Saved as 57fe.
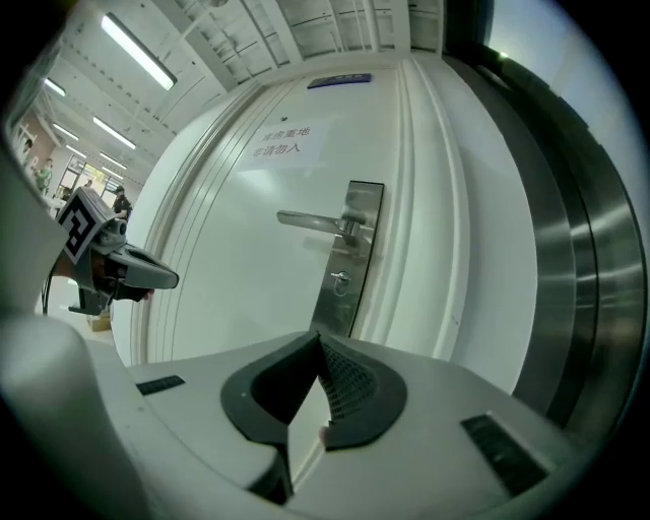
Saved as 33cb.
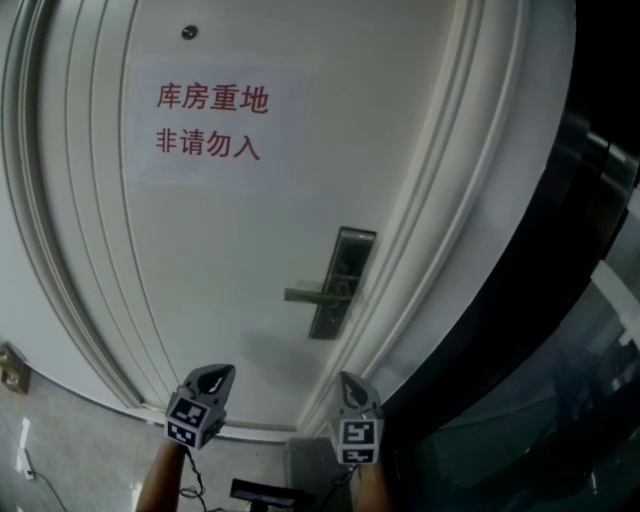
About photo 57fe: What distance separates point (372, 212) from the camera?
0.269 metres
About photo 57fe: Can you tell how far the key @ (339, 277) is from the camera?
0.255 metres
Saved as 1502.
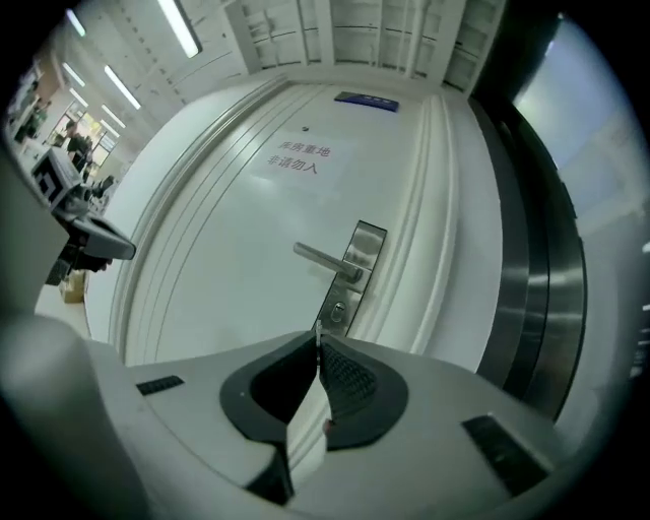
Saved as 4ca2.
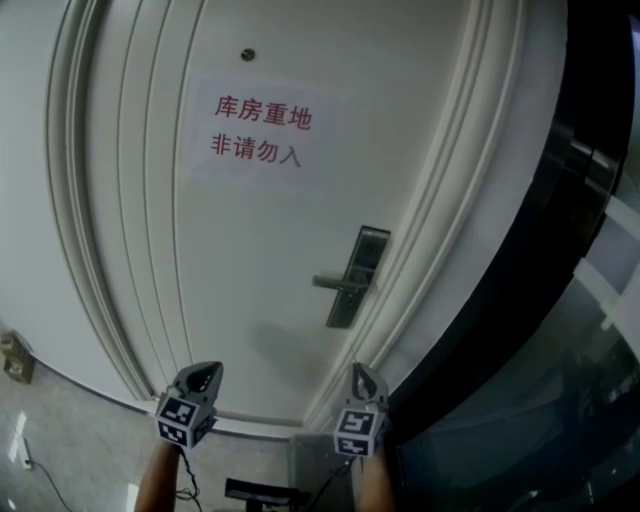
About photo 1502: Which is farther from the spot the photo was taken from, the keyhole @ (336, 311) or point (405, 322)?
The keyhole @ (336, 311)
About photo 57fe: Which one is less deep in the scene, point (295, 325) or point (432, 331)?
Point (432, 331)
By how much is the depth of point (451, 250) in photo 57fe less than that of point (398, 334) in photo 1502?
0.066 metres
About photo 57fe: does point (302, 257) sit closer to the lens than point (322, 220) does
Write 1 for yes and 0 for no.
0
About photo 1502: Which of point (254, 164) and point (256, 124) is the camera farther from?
Point (256, 124)
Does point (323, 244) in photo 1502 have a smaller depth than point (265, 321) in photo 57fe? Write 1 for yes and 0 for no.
0
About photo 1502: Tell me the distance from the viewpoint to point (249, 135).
0.508 metres
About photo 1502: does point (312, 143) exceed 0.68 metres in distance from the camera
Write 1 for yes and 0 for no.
0
